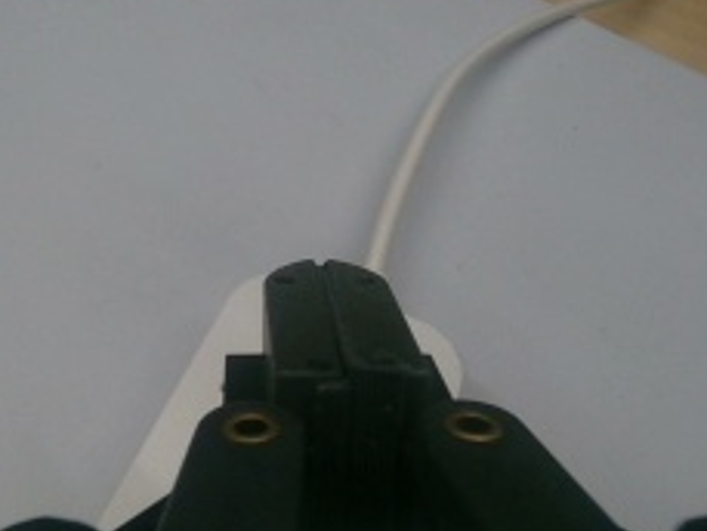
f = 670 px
In three-dimensional space, how far apart are pixel x=507, y=301 and pixel x=588, y=121?
(A) 22 centimetres
(B) 10 centimetres
B

In three-dimensional space, how far apart are pixel x=100, y=510 and pixel x=4, y=208?
(A) 12 centimetres
(B) 6 centimetres
(C) 3 centimetres
(D) 1 centimetre
A

In three-dimensional space, how far apart are pixel x=1, y=288 and pixel x=659, y=270?
(A) 39 centimetres
(B) 23 centimetres
B

farther from camera: pixel x=4, y=208 or pixel x=100, y=510?
(A) pixel x=4, y=208
(B) pixel x=100, y=510
A

Compute the depth of pixel x=507, y=301 in camera coordinates.
(A) 46 centimetres
(B) 23 centimetres
B

How far from the camera would you say pixel x=427, y=192 is?
(A) 13 centimetres
(B) 26 centimetres
B

In this photo, does pixel x=659, y=270 lie less than 60 centimetres from the point the shot was taken from?
(A) No
(B) Yes
B

Estimate the camera's range to pixel x=588, y=121.
(A) 124 centimetres
(B) 14 centimetres
(C) 60 centimetres
(D) 29 centimetres
D

